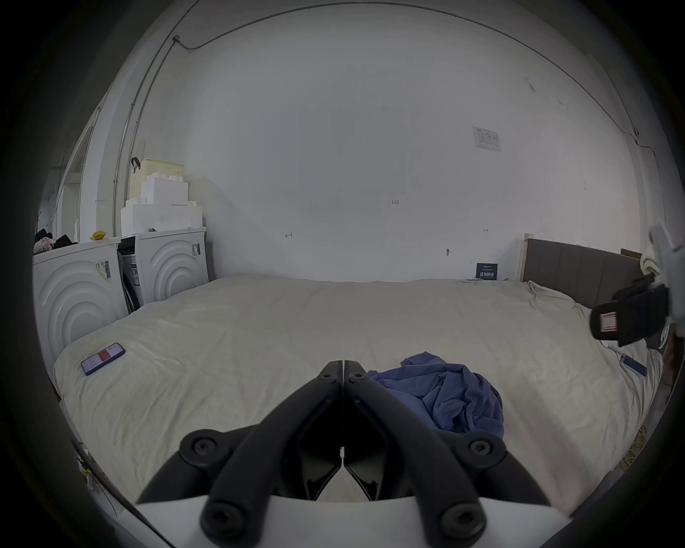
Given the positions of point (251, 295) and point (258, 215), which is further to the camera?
point (258, 215)

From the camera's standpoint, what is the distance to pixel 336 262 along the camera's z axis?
1.205 meters

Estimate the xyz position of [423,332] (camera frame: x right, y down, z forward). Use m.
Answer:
(0.233, 0.166, 0.540)

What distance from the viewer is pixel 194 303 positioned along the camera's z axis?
68.4 cm

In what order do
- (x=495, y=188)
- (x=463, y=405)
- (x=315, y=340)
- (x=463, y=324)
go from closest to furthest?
(x=463, y=405), (x=315, y=340), (x=463, y=324), (x=495, y=188)

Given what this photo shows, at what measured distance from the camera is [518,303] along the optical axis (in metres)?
0.667

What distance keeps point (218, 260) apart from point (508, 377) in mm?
1640

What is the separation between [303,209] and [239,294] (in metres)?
0.624

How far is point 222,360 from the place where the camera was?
390 millimetres

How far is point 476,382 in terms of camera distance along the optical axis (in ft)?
0.681

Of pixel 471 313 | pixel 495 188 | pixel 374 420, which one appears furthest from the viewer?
pixel 495 188

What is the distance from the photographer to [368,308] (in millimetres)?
732

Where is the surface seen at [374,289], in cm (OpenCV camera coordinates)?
(15.0, 7.3, 97.0)

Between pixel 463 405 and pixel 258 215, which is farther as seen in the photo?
pixel 258 215

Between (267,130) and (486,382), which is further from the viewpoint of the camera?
(267,130)

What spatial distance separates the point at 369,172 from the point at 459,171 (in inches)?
22.28

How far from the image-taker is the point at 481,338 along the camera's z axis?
18.66 inches

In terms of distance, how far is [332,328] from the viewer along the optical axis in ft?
1.875

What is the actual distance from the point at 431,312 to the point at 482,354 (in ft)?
0.907

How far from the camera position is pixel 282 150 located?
108.4 cm

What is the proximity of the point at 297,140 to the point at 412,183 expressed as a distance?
75.6cm

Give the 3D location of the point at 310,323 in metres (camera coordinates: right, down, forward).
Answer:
(-0.100, 0.149, 0.600)

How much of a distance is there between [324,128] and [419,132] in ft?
1.905
